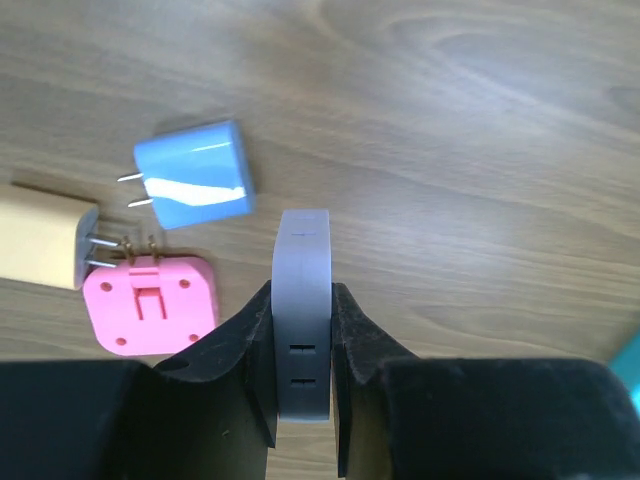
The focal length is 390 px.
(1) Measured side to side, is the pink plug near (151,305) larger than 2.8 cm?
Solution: yes
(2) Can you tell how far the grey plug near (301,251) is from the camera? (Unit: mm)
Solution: 109 mm, roughly.
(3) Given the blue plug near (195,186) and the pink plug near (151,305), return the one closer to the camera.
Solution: It looks like the blue plug is nearer.
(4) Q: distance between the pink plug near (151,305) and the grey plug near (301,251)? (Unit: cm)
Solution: roughly 13.5 cm
